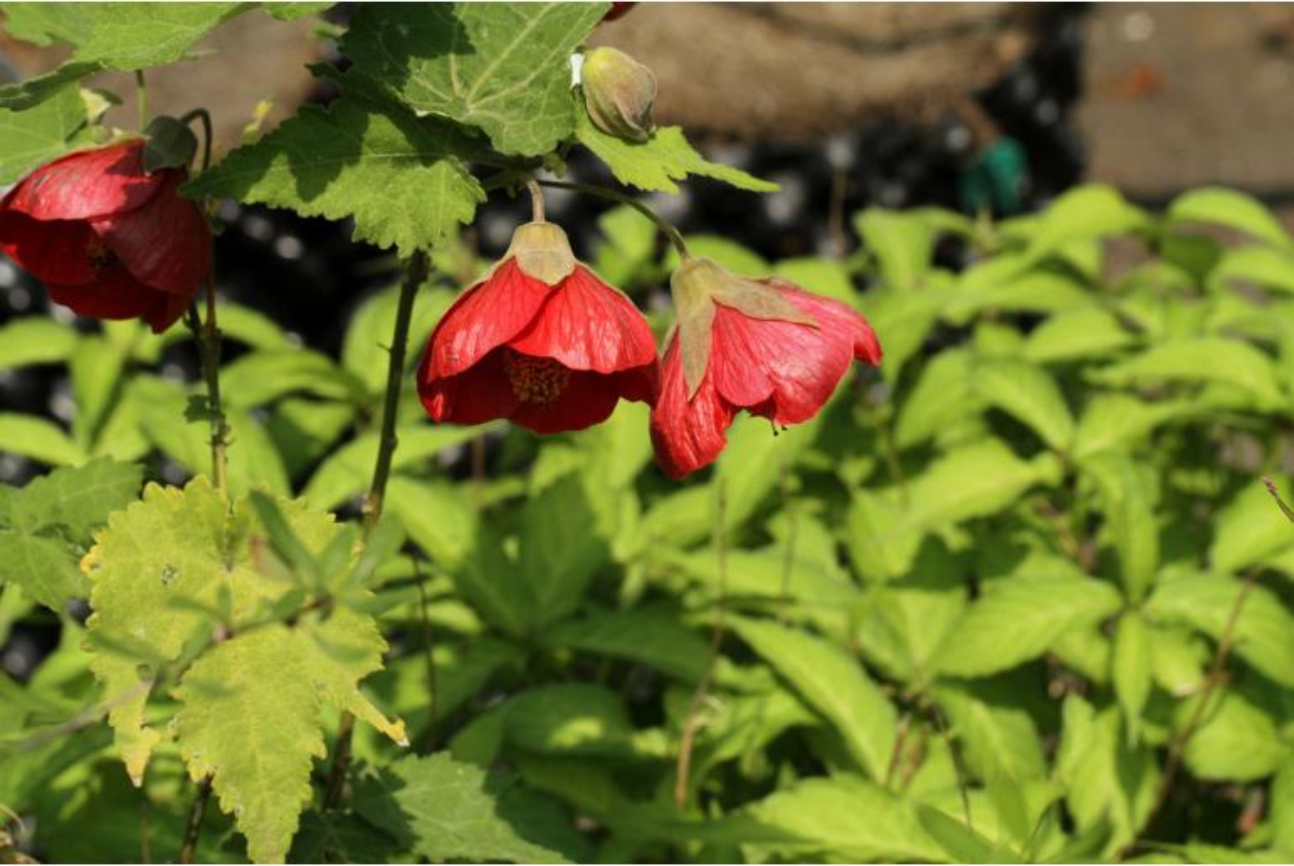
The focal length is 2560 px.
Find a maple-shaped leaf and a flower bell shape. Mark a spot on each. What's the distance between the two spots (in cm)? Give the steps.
Maple-shaped leaf: at (358, 172), depth ~ 52.0 cm
Flower bell shape: at (538, 343), depth ~ 51.1 cm
Offset across the image ~ 5.1 cm
Depth offset = 52.0 - 51.1 = 0.9 cm
Distance = sqrt(offset across the image**2 + depth offset**2) = sqrt(5.1**2 + 0.9**2) = 5.2 cm
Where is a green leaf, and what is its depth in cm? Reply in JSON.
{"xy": [207, 592], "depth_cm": 53.5}
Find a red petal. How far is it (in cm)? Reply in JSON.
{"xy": [785, 357], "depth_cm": 53.2}
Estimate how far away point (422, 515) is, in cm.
73.1
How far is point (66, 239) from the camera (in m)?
0.549
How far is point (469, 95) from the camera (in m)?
0.532
